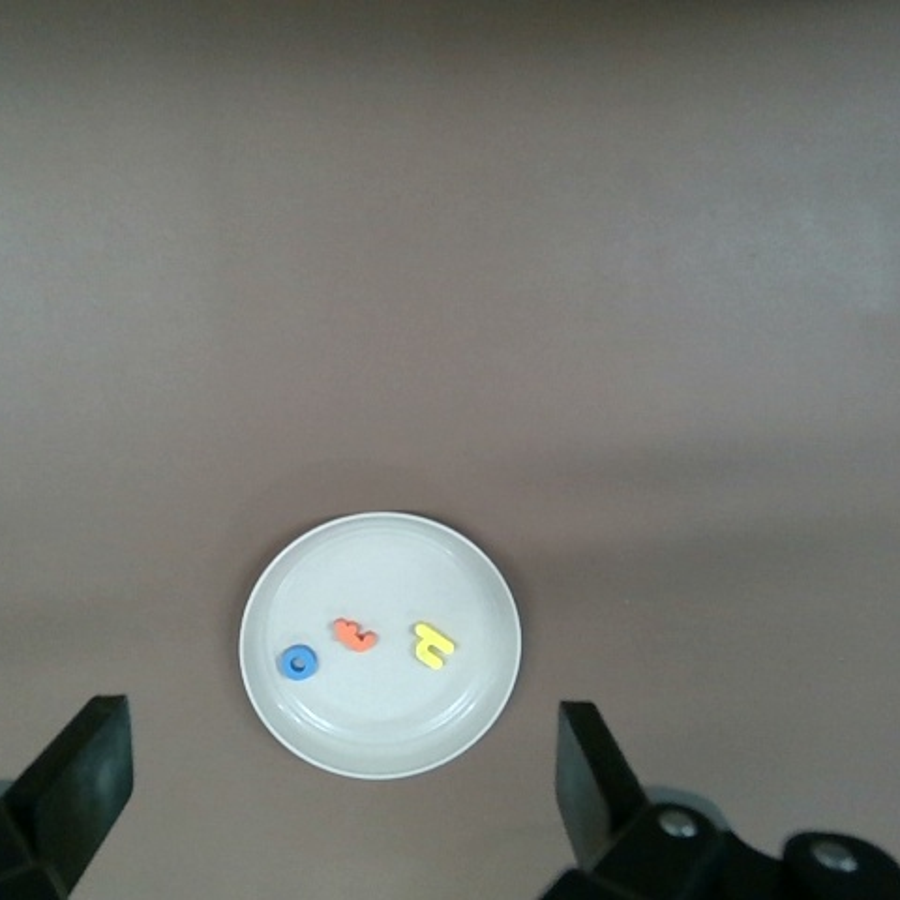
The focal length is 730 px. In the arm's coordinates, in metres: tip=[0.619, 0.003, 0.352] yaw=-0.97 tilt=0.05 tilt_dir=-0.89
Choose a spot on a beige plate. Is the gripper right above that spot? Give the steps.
Beige plate: at (355, 734)
Where the gripper would land: (354, 481)
Offset right in the image ≈ -0.003 m
Offset up in the image ≈ -0.188 m
Image right, in the arm's axes = (cos(yaw), sin(yaw)) = (cos(-0.97), sin(-0.97)) = (0.565, -0.825)
Image up, in the arm's axes = (-sin(yaw), cos(yaw)) = (0.825, 0.565)
Move = offset right × image right + offset up × image up = -0.003 × (0.565, -0.825) + (-0.188) × (0.825, 0.565) = (-0.157, -0.104) m
Goal = tip + move = (0.619, 0.003) + (-0.157, -0.104) = (0.462, -0.101) m
Distance to move = √((-0.157)² + (-0.104)²) = 0.188 m
Lined up (within 0.02 m)? 0.188 ≥ 0.02, so no
